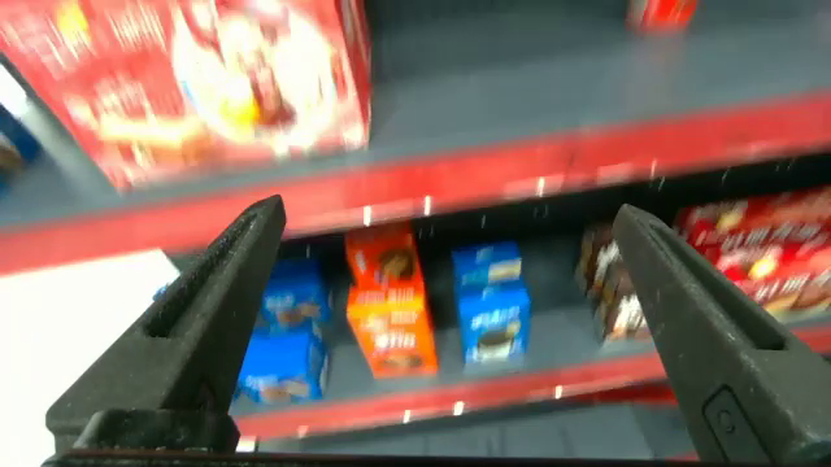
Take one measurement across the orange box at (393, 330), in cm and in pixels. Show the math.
Real size ≈ 10.3 cm
Edges: (355, 334), (431, 328)
Size in the image = √((431 − 355)² + (334 − 328)²) = 76 px
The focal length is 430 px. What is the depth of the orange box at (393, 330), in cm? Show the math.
Distance from the camera = focal length × real size / size in the image = 430 × 10.3 / 76 = 58.3 cm
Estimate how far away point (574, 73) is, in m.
0.405
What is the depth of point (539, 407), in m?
0.947
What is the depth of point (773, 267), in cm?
58.2
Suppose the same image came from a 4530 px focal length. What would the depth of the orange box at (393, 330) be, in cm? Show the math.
Distance from the camera = focal length × real size / size in the image = 4530 × 10.3 / 76 = 613.9 cm
